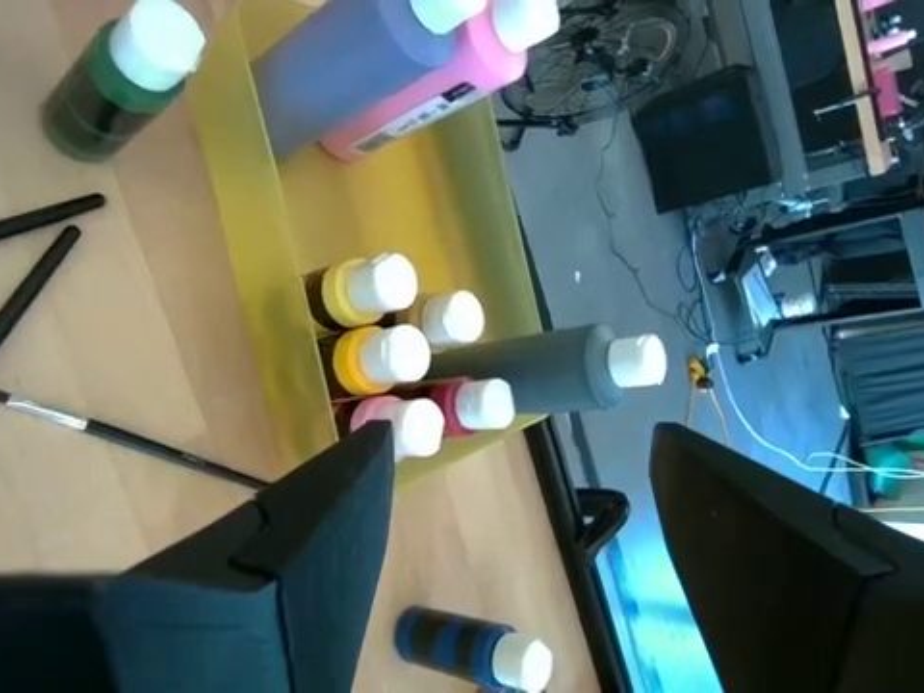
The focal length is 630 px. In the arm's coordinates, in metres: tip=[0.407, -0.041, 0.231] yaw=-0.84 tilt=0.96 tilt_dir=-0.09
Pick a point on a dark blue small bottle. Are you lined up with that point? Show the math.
Dark blue small bottle: at (470, 647)
Going straight down, the gripper lands at: (91, 471)
Error right in the image: about 0.189 m
Error up in the image: about -0.093 m
Image right, in the arm's axes = (cos(yaw), sin(yaw)) = (cos(-0.84), sin(-0.84)) = (0.667, -0.745)
Image up, in the arm's axes = (-sin(yaw), cos(yaw)) = (0.745, 0.667)
Move = error right * image right + error up * image up = 0.189 * (0.667, -0.745) + (-0.093) * (0.745, 0.667) = (0.057, -0.203) m
Goal = tip + move = (0.407, -0.041) + (0.057, -0.203) = (0.464, -0.244) m
Distance to move = sqrt(0.057^2 + (-0.203)^2) = 0.211 m
Lined up (within 0.02 m)? 0.211 >= 0.02, so no
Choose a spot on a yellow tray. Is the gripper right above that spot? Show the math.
Yellow tray: at (316, 210)
Going straight down, the gripper lands at: (91, 471)
Error right in the image: about 0.104 m
Error up in the image: about 0.161 m
Image right, in the arm's axes = (cos(yaw), sin(yaw)) = (cos(-0.84), sin(-0.84)) = (0.667, -0.745)
Image up, in the arm's axes = (-sin(yaw), cos(yaw)) = (0.745, 0.667)
Move = error right * image right + error up * image up = 0.104 * (0.667, -0.745) + 0.161 * (0.745, 0.667) = (0.189, 0.030) m
Goal = tip + move = (0.407, -0.041) + (0.189, 0.030) = (0.596, -0.011) m
Distance to move = sqrt(0.189^2 + 0.030^2) = 0.191 m
Lined up (within 0.02 m)? 0.191 >= 0.02, so no
